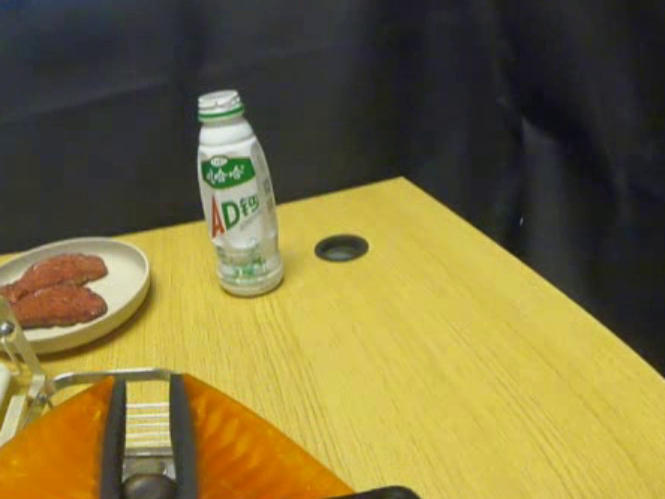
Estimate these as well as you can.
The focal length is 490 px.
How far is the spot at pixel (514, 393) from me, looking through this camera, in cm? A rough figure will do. approx. 30 centimeters
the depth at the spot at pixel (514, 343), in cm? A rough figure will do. approx. 35 centimeters
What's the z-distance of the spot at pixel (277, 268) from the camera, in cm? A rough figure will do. approx. 45 centimeters
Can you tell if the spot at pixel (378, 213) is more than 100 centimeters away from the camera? nope
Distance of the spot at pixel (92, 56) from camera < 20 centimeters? nope
